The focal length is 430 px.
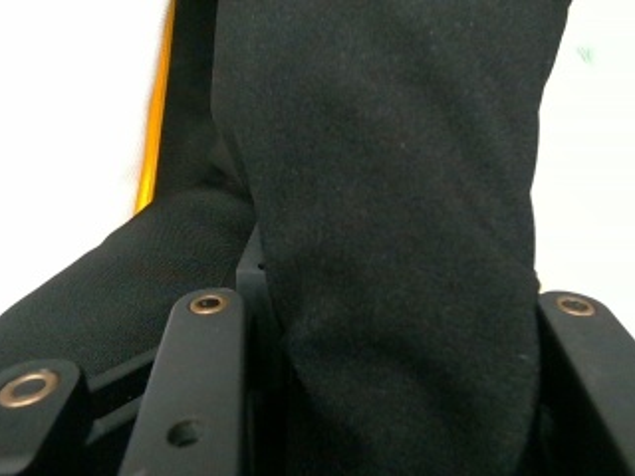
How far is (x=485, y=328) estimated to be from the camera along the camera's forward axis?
0.062 metres

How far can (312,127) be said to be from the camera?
0.232 ft

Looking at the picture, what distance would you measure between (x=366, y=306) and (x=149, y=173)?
0.116m

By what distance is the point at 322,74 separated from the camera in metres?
0.069

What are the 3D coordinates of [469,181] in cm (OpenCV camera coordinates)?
(2.4, -0.9, 6.8)

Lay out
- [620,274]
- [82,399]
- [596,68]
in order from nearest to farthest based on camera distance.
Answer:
[82,399], [620,274], [596,68]

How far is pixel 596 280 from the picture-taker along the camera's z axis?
156mm

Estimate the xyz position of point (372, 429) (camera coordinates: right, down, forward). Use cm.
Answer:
(0.8, 2.8, 6.2)

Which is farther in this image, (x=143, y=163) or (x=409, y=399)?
(x=143, y=163)

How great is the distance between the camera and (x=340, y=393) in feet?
0.217

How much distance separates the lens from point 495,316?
63 millimetres

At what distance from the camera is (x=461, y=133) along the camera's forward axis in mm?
68

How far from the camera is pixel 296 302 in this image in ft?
0.242

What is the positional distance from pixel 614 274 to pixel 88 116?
0.209 m

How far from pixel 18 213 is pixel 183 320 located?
11.7cm

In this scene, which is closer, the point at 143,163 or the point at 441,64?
the point at 441,64

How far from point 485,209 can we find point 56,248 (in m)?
0.141

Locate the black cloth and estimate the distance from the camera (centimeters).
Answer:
(395,199), 6.5 centimeters
